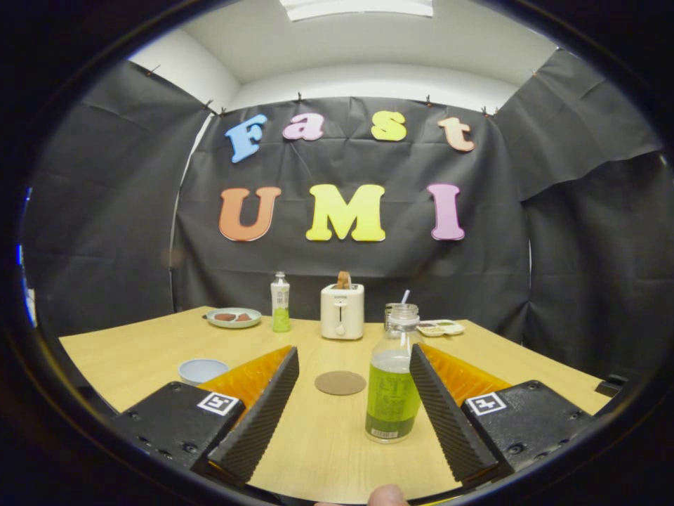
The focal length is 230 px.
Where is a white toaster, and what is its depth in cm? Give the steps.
Position in the image: (342, 310)
Edge pixels: (320, 312), (363, 312)
Size in the image = 363 - 320 = 43 px
Physical size ≈ 12.3 cm
Distance = focal length · physical size / size in the image = 230 · 12.3 / 43 = 65.8 cm
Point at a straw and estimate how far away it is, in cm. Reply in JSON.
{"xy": [406, 296], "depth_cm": 74.5}
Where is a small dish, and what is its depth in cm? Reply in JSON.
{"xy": [440, 328], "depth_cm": 67.9}
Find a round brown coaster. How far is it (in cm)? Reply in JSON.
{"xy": [340, 382], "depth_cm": 35.7}
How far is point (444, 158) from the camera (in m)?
0.972
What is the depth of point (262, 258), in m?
0.933
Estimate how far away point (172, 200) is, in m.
0.875
